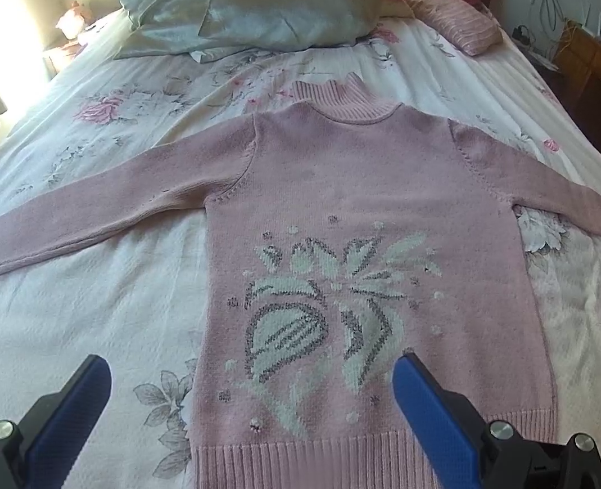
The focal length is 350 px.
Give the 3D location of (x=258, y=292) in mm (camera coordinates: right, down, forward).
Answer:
(-45, 52, 371)

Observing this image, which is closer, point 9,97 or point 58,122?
point 58,122

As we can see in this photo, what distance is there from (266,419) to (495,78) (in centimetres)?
104.1

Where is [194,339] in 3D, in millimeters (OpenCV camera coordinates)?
(-110, 99, 342)

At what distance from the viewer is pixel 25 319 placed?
309 mm

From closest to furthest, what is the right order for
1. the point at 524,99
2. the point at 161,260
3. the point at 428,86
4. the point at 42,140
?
the point at 161,260 < the point at 42,140 < the point at 428,86 < the point at 524,99

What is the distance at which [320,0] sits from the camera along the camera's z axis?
2.238 feet

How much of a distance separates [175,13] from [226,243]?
71.3 cm

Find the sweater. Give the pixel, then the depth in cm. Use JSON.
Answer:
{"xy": [369, 255], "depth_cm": 40.5}

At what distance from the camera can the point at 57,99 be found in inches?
23.17

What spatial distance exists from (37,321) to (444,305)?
47.8 centimetres

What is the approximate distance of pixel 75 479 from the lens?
0.229 metres

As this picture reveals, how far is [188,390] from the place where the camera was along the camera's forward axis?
1.027ft

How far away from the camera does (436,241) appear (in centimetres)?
42.2

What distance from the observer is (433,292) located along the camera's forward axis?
38.1cm

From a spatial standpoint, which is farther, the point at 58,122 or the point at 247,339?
the point at 58,122

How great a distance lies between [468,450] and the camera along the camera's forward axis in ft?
0.222

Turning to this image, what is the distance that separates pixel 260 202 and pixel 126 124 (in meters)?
0.317
